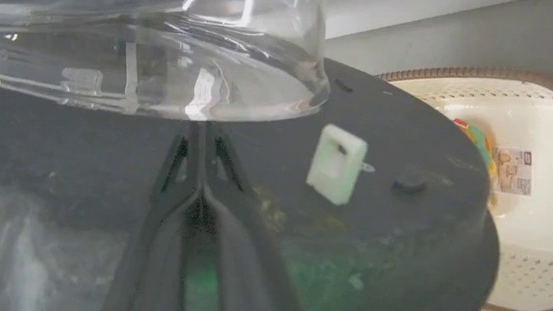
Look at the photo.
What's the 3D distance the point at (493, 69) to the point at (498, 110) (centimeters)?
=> 12.0 cm
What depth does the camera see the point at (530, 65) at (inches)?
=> It's roughly 20.1 in from the lens.
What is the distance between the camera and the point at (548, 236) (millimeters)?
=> 508 mm from the camera.
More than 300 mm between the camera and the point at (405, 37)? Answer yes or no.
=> Yes
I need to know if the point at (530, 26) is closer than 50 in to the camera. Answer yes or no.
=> Yes
